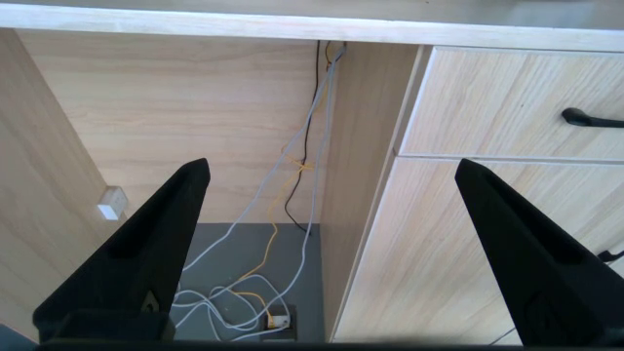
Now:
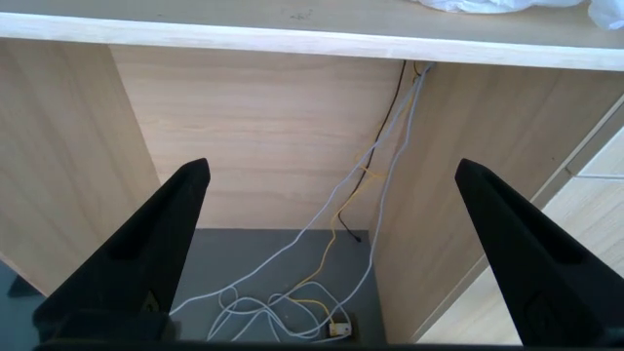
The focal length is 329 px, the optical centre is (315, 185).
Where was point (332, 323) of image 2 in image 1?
[270, 315]
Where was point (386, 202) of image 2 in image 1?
[325, 194]
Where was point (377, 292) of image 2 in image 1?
[321, 285]
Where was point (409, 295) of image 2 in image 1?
[333, 287]
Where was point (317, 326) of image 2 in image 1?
[254, 318]
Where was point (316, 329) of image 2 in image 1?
[252, 321]
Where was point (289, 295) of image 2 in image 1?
[231, 288]
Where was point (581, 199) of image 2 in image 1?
[414, 180]
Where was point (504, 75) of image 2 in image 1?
[372, 58]
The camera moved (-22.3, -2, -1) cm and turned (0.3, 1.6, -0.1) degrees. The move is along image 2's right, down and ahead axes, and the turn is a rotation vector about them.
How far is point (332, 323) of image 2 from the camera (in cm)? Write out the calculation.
In image 1: (270, 315)
Lens distortion: small
With the camera's turn undone = (270, 315) rotated by (-0.3, -1.6, 0.1) degrees = (260, 317)
Shift in x = 260 - 332 = -72 px
Pixels from centre = 260 - 315 = -55 px
Depth = (focal length * move right - pixels from centre * move ahead) / shift = (329 * (-22.3) - (-55) * (-1)) / (-72) = (-7336.7 - 55) / (-72) = -7391.7 / (-72) = 102.7 cm
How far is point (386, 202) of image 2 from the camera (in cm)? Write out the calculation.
In image 1: (325, 194)
Lens distortion: small
With the camera's turn undone = (325, 194) rotated by (-0.3, -1.6, 0.1) degrees = (316, 196)
Shift in x = 316 - 386 = -70 px
Pixels from centre = 316 - 315 = 1 px
Depth = (focal length * move right - pixels from centre * move ahead) / shift = (329 * (-22.3) - 1 * (-1)) / (-70) = (-7336.7 - (-1)) / (-70) = -7335.7 / (-70) = 104.8 cm
